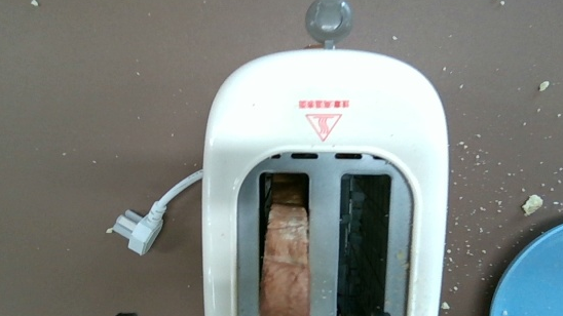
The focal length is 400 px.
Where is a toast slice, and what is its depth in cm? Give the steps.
Location: (286, 301)
Opposite edges: (260, 297), (309, 297)
Size in pixels = 309 − 260 = 49 px
Real size ≈ 1.8 cm
Depth = focal length × real size / size in pixels = 400 × 1.8 / 49 = 14.7 cm
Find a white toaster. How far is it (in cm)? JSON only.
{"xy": [325, 146], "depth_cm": 19.5}
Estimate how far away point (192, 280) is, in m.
0.383
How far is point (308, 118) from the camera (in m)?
0.192
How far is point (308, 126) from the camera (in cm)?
19.3
